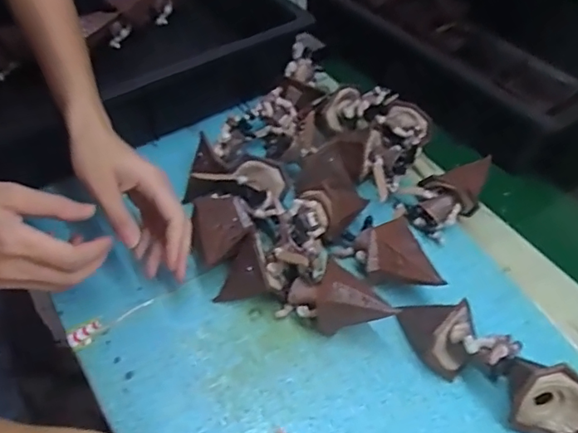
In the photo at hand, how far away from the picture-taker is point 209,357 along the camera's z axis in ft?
1.443

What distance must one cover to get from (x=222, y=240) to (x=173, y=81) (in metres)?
0.201

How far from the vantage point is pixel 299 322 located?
18.40 inches

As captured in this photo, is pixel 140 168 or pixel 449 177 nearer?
pixel 140 168

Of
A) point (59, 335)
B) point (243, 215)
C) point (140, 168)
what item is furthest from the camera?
point (59, 335)

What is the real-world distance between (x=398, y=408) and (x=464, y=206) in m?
0.227

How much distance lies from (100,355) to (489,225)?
41.3 cm

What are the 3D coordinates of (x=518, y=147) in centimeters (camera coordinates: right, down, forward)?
(27.3, -8.2, 63.2)

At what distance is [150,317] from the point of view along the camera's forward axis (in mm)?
460

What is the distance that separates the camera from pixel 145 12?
0.745m

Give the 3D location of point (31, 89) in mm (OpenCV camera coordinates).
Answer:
(-321, -159, 631)

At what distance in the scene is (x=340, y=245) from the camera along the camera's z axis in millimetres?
515

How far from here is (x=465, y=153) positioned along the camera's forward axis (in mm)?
656

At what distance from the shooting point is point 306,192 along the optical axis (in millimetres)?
505

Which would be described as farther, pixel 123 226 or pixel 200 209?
pixel 200 209

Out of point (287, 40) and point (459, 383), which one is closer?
point (459, 383)

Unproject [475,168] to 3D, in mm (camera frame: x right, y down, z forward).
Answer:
(193, -49, 547)

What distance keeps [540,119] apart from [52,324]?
1.086 metres

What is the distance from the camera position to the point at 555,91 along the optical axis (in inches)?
26.31

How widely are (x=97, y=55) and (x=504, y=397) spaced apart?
0.620 meters

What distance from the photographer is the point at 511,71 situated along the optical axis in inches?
27.65

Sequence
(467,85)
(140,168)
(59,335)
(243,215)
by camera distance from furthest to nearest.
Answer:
(59,335)
(467,85)
(243,215)
(140,168)

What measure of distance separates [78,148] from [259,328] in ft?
0.721
